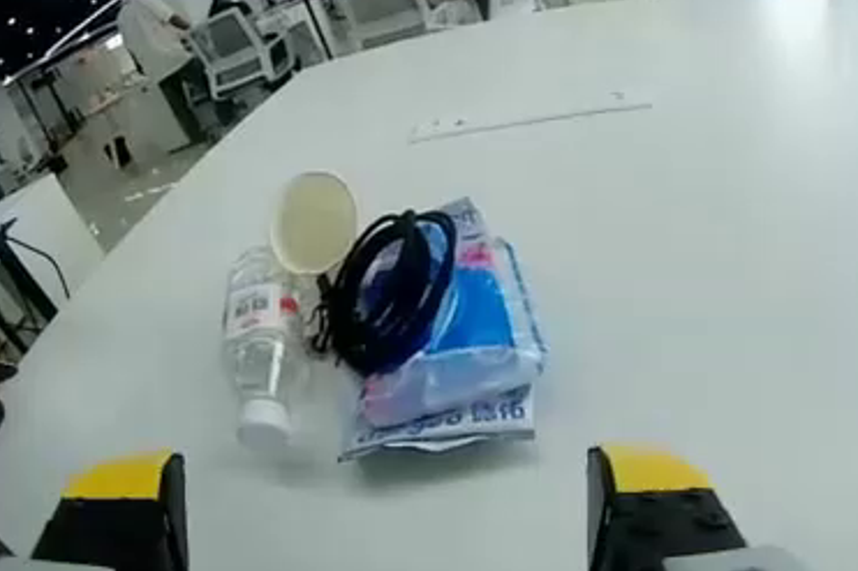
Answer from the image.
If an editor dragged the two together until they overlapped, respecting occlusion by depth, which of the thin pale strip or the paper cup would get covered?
the thin pale strip

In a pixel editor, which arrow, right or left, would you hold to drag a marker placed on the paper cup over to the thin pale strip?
right

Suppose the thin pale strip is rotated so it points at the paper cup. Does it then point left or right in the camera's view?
left

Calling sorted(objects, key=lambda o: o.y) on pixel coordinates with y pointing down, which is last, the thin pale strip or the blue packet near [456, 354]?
the blue packet

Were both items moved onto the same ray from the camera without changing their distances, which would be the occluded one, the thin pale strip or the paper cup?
the thin pale strip

